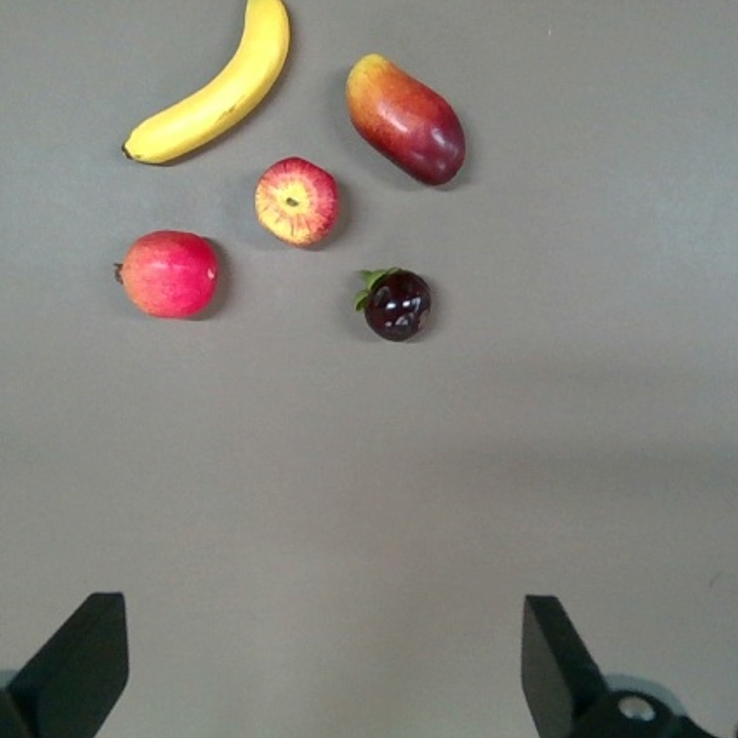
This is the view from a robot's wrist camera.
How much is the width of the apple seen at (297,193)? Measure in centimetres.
Close to 7.0cm.

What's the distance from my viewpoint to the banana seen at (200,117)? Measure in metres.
Estimated at 0.562m.

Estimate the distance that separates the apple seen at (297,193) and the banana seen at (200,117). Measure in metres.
Approximately 0.111m.

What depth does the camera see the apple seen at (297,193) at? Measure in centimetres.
Approximately 54.3cm.

